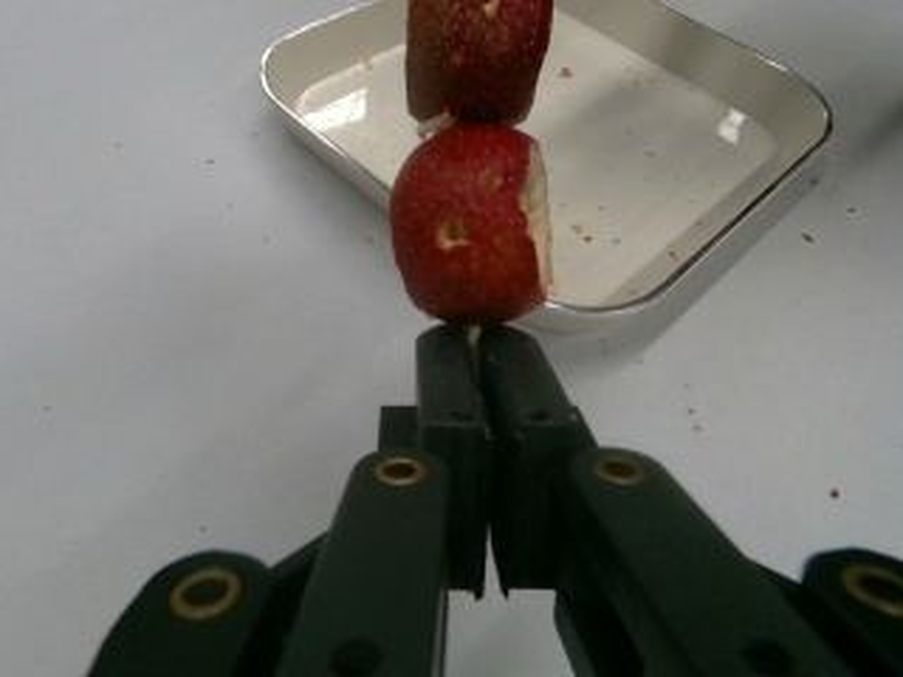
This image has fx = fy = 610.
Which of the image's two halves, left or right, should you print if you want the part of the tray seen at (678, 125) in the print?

right

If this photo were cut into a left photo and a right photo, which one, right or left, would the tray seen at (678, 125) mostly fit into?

right

